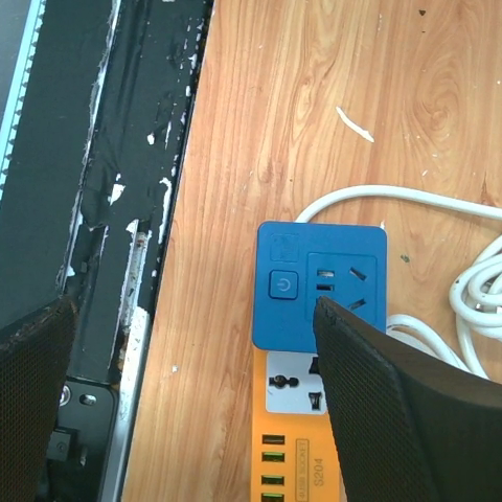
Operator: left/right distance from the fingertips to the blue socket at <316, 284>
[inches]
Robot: 2.1 in to the right
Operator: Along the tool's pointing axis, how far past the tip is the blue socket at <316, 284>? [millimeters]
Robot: 37 mm
